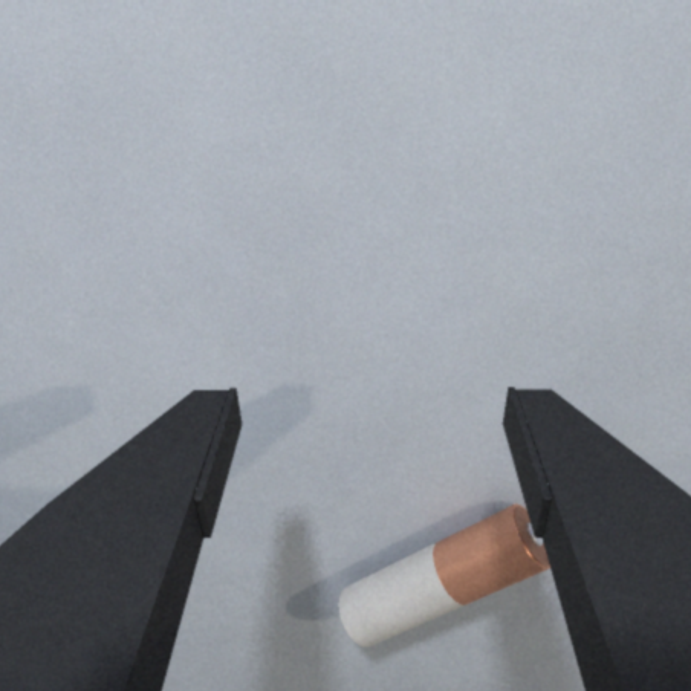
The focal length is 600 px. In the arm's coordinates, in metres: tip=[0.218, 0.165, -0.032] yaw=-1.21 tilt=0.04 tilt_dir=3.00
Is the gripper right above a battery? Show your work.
Battery: pixel (444, 577)
Where the gripper would land: (375, 301)
Gap right in the image ≈ 0.022 m
Gap up in the image ≈ -0.087 m
Image right, in the arm's axes = (cos(yaw), sin(yaw)) = (cos(-1.21), sin(-1.21)) = (0.353, -0.936)
Image up, in the arm's axes = (-sin(yaw), cos(yaw)) = (0.936, 0.353)
Move = gap right * image right + gap up * image up = 0.022 * (0.353, -0.936) + (-0.087) * (0.936, 0.353) = (-0.074, -0.051) m
Target = tip + move = (0.218, 0.165) + (-0.074, -0.051) = (0.144, 0.114) m
Distance to move = sqrt((-0.074)^2 + (-0.051)^2) = 0.090 m
Lined up (within 0.02 m)? 0.090 >= 0.02, so no
